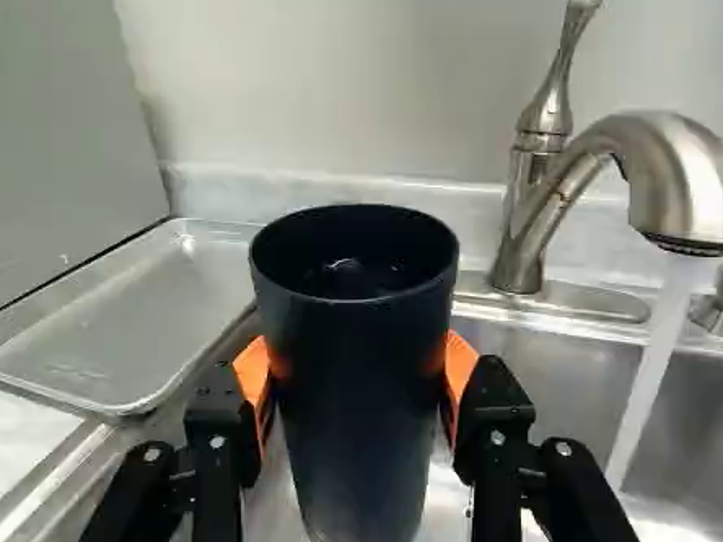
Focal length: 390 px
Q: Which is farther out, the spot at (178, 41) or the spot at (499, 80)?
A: spot at (178, 41)
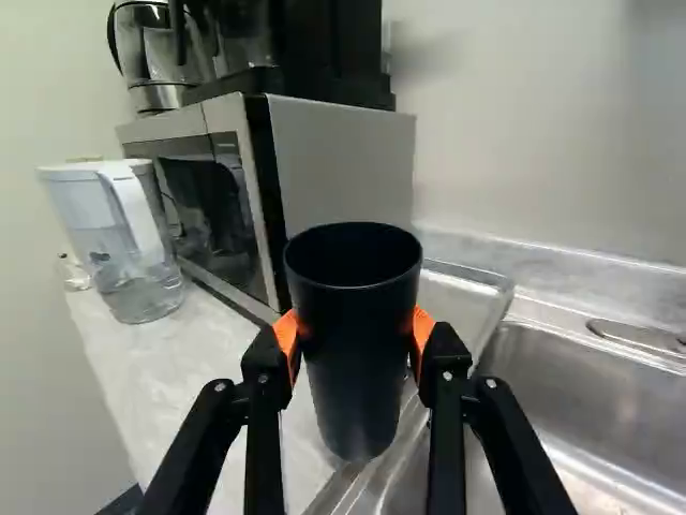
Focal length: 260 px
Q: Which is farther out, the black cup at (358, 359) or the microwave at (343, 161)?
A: microwave
